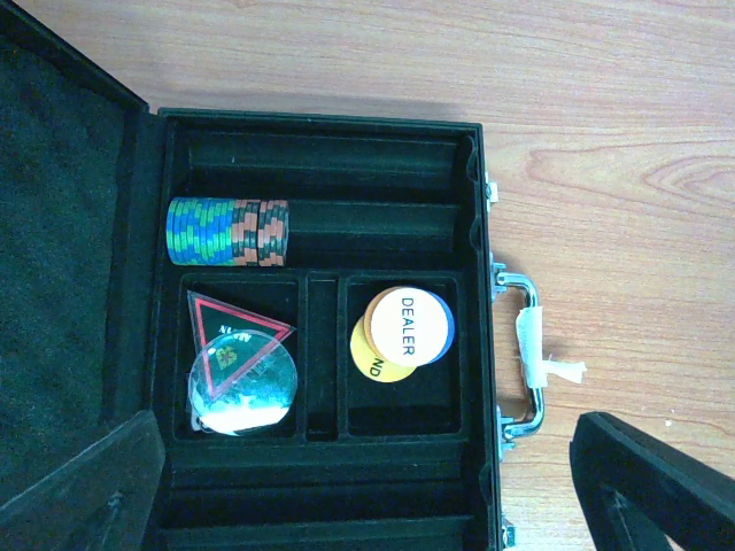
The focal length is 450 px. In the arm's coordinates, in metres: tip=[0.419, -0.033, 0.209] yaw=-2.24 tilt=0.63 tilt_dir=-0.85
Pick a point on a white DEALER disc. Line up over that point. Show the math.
White DEALER disc: at (408, 324)
Spot straight below the gripper: (327, 388)
Gap right in the picture ≈ 0.047 m
Gap up in the picture ≈ 0.039 m
Picture right, in the arm's axes = (cos(yaw), sin(yaw)) = (cos(-2.24), sin(-2.24)) = (-0.620, -0.784)
Picture up, in the arm's axes = (-sin(yaw), cos(yaw)) = (0.784, -0.620)
Move = gap right · picture right + gap up · picture up = 0.047 · (-0.620, -0.784) + 0.039 · (0.784, -0.620) = (0.001, -0.061) m
New position = tip + move = (0.419, -0.033) + (0.001, -0.061) = (0.420, -0.094) m
Length of the move = √(0.001² + (-0.061)²) = 0.061 m
Lined up before moving (within 0.02 m)? 0.061 ≥ 0.02, so no
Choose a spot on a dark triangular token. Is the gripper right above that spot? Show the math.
Dark triangular token: at (236, 331)
Spot straight below the gripper: (327, 388)
Gap right in the picture ≈ -0.055 m
Gap up in the picture ≈ 0.034 m
Picture right, in the arm's axes = (cos(yaw), sin(yaw)) = (cos(-2.24), sin(-2.24)) = (-0.620, -0.784)
Picture up, in the arm's axes = (-sin(yaw), cos(yaw)) = (0.784, -0.620)
Move = gap right · picture right + gap up · picture up = -0.055 · (-0.620, -0.784) + 0.034 · (0.784, -0.620) = (0.061, 0.022) m
New position = tip + move = (0.419, -0.033) + (0.061, 0.022) = (0.480, -0.011) m
Length of the move = √(0.061² + 0.022²) = 0.065 m
Lined up (within 0.02 m)? 0.065 ≥ 0.02, so no
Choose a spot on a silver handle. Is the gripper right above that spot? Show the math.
Silver handle: at (523, 356)
Spot straight below the gripper: (327, 388)
Gap right in the picture ≈ 0.128 m
Gap up in the picture ≈ 0.020 m
Picture right, in the arm's axes = (cos(yaw), sin(yaw)) = (cos(-2.24), sin(-2.24)) = (-0.620, -0.784)
Picture up, in the arm's axes = (-sin(yaw), cos(yaw)) = (0.784, -0.620)
Move = gap right · picture right + gap up · picture up = 0.128 · (-0.620, -0.784) + 0.020 · (0.784, -0.620) = (-0.064, -0.113) m
New position = tip + move = (0.419, -0.033) + (-0.064, -0.113) = (0.355, -0.146) m
Length of the move = √((-0.064)² + (-0.113)²) = 0.130 m
Lined up (within 0.02 m)? 0.130 ≥ 0.02, so no
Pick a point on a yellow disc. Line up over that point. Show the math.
Yellow disc: at (370, 358)
Spot straight below the gripper: (327, 388)
Gap right in the picture ≈ 0.026 m
Gap up in the picture ≈ 0.018 m
Picture right, in the arm's axes = (cos(yaw), sin(yaw)) = (cos(-2.24), sin(-2.24)) = (-0.620, -0.784)
Picture up, in the arm's axes = (-sin(yaw), cos(yaw)) = (0.784, -0.620)
Move = gap right · picture right + gap up · picture up = 0.026 · (-0.620, -0.784) + 0.018 · (0.784, -0.620) = (-0.002, -0.032) m
New position = tip + move = (0.419, -0.033) + (-0.002, -0.032) = (0.417, -0.065) m
Length of the move = √((-0.002)² + (-0.032)²) = 0.032 m
Lined up before moving (within 0.02 m)? 0.032 ≥ 0.02, so no
